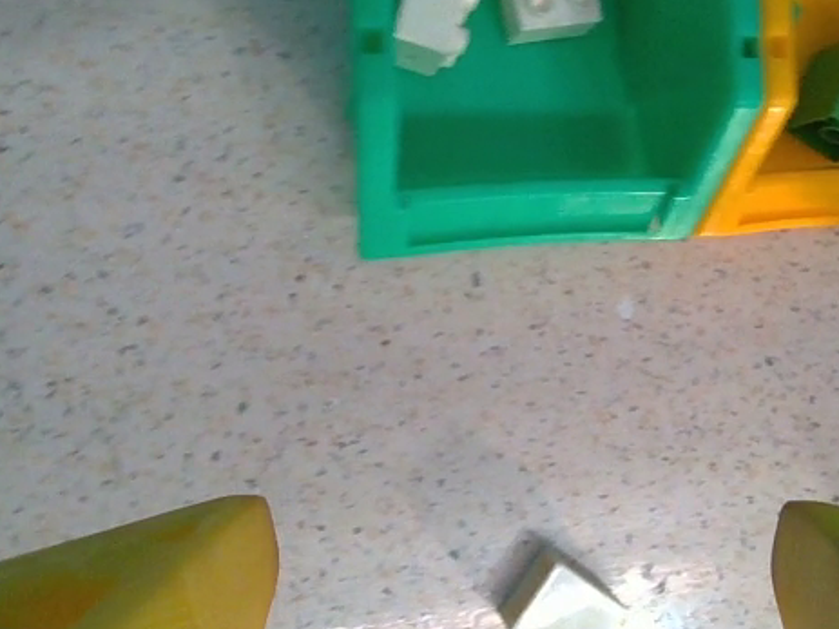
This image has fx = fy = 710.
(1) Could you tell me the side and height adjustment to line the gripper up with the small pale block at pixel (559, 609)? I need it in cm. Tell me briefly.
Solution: That's 1.4 cm to the right and 15.9 cm down.
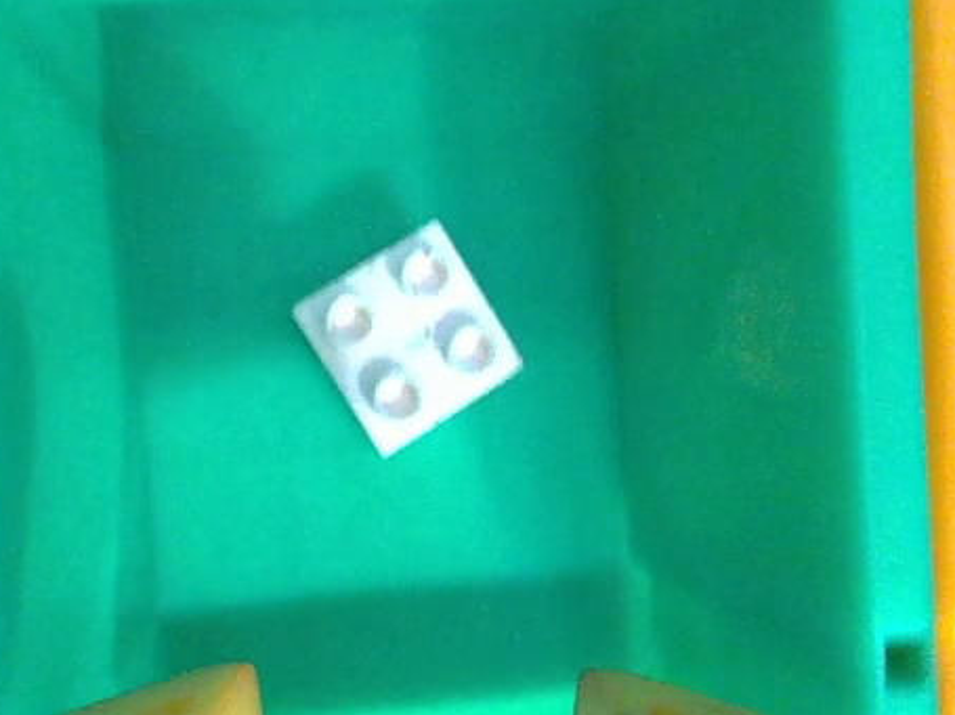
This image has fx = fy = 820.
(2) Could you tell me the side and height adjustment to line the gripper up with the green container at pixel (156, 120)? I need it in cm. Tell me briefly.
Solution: That's 5.1 cm to the left and 5.1 cm up.
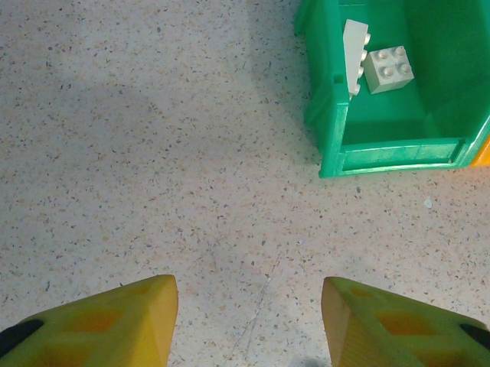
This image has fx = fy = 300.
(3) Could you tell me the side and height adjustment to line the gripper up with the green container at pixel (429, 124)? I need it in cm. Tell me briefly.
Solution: That's 15.9 cm to the right and 0.1 cm up.
